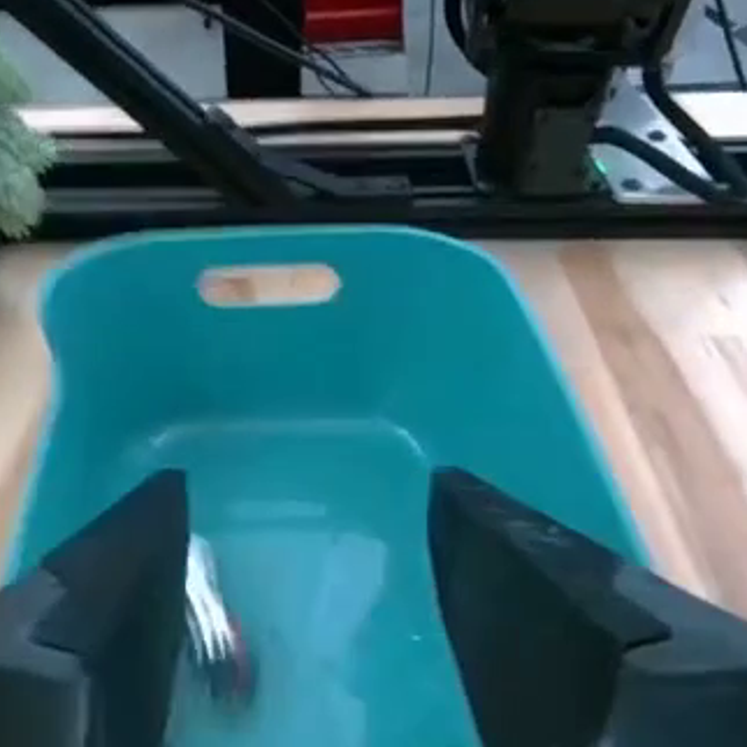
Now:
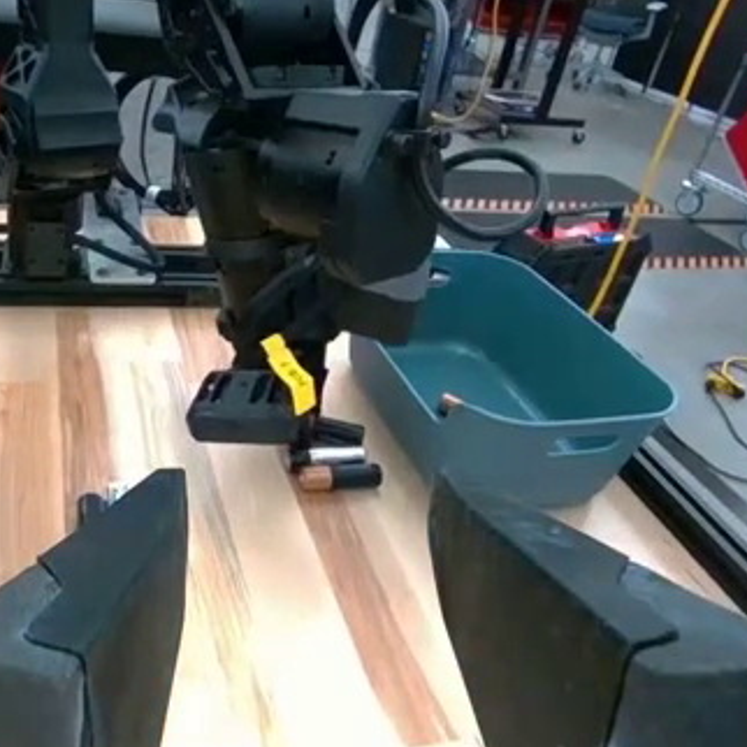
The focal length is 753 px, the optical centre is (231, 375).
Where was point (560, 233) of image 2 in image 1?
out of view
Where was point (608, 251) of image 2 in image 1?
out of view
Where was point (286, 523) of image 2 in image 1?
out of view
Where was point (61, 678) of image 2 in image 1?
on the gripper
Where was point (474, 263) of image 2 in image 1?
out of view
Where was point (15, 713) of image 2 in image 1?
on the gripper
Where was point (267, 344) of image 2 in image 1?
out of view
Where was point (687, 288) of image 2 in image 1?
out of view
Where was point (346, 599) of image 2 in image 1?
out of view
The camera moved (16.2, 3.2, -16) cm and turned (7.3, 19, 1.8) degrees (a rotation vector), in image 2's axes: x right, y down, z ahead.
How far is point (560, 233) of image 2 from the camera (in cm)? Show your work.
In image 1: out of view, so can't triangulate
Depth by eye ≈ 211.7 cm
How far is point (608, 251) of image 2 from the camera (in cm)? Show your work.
In image 1: out of view, so can't triangulate
Depth by eye ≈ 210.2 cm
